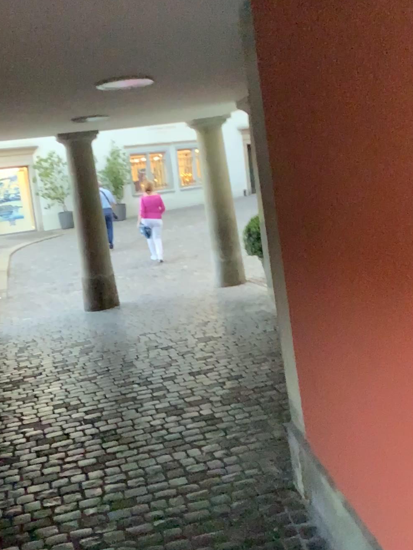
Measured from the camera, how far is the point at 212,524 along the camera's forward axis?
2.71 metres

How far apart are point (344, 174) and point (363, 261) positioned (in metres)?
0.24

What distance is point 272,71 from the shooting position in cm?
226

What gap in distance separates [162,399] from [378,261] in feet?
9.67

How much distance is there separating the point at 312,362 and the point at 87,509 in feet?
4.25

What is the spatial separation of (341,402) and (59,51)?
2092mm

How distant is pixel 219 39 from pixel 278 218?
1147mm

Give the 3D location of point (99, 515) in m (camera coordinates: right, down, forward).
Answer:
(-0.46, 1.03, 2.89)

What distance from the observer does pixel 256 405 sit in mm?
4050

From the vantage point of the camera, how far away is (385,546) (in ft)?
6.19

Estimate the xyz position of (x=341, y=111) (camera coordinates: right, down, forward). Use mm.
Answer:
(346, -420, 1698)

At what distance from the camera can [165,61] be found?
373cm

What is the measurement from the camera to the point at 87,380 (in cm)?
497

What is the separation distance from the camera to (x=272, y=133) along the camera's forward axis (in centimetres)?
241

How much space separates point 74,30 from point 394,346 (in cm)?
189

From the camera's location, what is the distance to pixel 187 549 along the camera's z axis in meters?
2.55

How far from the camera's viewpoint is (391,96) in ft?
4.57

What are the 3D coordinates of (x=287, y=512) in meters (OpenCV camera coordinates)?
(0.33, 0.97, 2.75)
